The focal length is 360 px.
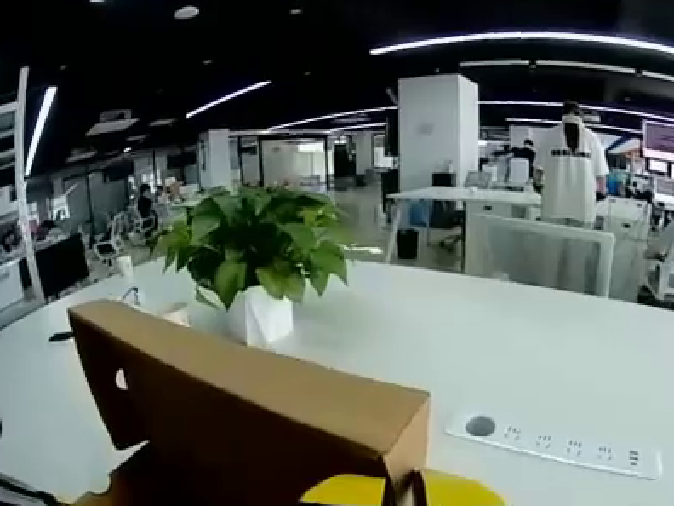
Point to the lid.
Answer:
(249, 411)

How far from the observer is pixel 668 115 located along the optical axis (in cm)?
363.3

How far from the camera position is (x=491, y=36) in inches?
128.25

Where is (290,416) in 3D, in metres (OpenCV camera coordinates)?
(-0.016, 0.050, 0.104)

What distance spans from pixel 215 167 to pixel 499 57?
488.9cm

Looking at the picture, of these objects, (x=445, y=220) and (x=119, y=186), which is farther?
(x=119, y=186)

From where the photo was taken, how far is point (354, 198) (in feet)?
18.358

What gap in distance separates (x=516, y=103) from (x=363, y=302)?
5.876m

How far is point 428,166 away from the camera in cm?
543.5

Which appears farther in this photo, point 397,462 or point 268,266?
point 268,266

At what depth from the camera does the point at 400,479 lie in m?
0.091

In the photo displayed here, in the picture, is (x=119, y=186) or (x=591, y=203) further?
(x=119, y=186)

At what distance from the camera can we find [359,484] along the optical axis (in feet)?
0.273

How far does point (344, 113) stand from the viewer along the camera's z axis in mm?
5794

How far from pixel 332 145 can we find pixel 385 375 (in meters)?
5.670

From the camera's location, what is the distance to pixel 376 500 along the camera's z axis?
0.075m

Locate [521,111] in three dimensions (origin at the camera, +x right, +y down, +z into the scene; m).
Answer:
(2.991, -2.533, 5.219)

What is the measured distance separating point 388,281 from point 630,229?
238.2 cm
